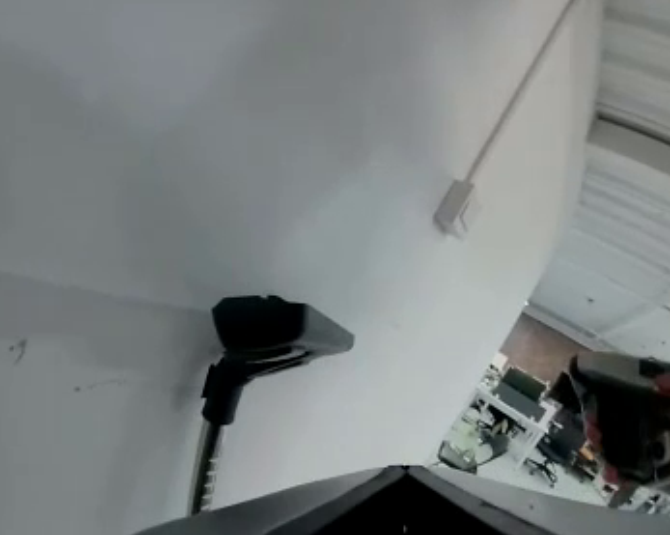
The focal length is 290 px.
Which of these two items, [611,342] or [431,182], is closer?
[431,182]

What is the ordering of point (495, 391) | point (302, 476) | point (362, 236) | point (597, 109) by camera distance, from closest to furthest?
point (362, 236), point (302, 476), point (597, 109), point (495, 391)

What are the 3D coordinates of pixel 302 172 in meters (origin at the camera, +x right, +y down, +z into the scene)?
(-0.037, -0.102, 0.323)

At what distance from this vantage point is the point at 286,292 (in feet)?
1.228

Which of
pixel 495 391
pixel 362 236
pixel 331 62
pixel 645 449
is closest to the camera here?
pixel 645 449

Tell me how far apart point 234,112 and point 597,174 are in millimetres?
2412

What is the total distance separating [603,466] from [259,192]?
17.17 inches

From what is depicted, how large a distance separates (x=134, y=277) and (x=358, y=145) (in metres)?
0.275

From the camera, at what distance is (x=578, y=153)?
4.023ft

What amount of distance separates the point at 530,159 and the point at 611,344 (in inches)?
223.77

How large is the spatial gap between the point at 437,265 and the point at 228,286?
45.6cm

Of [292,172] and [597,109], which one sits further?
[597,109]

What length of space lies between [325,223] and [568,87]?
3.379 feet

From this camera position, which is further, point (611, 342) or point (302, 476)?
point (611, 342)

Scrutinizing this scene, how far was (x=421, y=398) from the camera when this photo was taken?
100.2cm

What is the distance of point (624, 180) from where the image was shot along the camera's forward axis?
1.409 metres

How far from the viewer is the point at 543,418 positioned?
290.9 cm

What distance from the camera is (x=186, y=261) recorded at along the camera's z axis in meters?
0.276

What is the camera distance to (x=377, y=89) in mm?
335

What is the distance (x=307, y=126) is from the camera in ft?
0.993

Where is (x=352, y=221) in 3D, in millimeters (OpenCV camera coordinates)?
(22, -63, 401)

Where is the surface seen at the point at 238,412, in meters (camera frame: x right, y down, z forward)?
(-0.145, 0.199, 0.384)

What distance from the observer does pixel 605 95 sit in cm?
107.2
